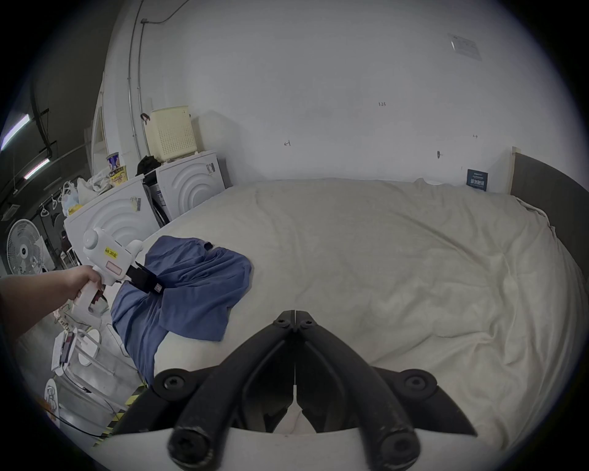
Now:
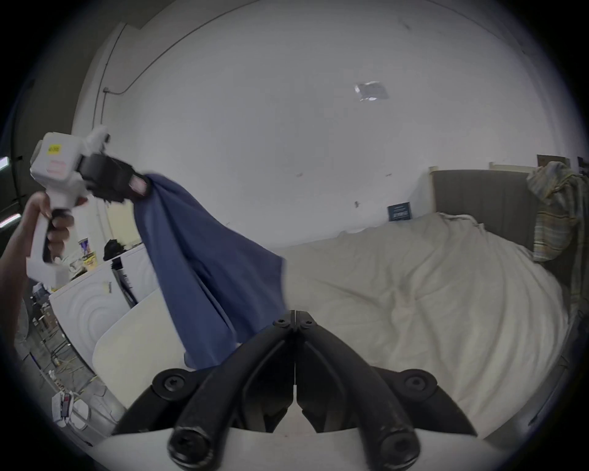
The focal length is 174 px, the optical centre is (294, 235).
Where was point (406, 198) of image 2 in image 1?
[485, 168]
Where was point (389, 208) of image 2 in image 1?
[469, 171]
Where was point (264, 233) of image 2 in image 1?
[329, 160]
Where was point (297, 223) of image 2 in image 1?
[370, 156]
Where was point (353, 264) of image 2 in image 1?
[445, 214]
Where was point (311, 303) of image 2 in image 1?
[410, 245]
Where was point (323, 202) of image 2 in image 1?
[404, 140]
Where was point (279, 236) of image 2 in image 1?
[346, 166]
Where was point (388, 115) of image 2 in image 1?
[482, 78]
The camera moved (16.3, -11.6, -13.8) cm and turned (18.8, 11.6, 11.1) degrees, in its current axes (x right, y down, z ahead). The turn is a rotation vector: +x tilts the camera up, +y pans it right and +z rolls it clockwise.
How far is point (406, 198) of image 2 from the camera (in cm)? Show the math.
In image 1: (485, 168)
Lens distortion: too large to triangulate
Depth ≈ 106.8 cm
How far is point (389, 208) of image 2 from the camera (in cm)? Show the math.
In image 1: (469, 171)
Lens distortion: too large to triangulate
Depth ≈ 111.0 cm
